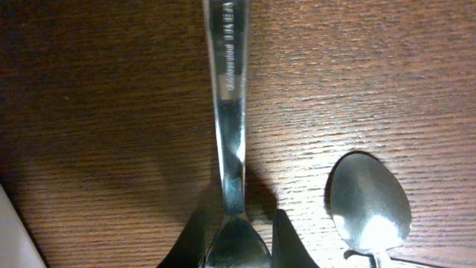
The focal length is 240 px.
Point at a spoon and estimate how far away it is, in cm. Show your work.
Position in the image: (369, 201)
Edge pixels: (331, 181), (407, 235)
Span in pixels = sqrt((407 - 331)^2 + (235 - 181)^2) = 93 px
Real span ≈ 3.6 cm
Distance = focal length * real span / span in pixels = 240 * 3.6 / 93 = 9.3 cm
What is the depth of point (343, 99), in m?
0.08
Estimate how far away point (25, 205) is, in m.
0.09
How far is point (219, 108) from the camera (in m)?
0.08
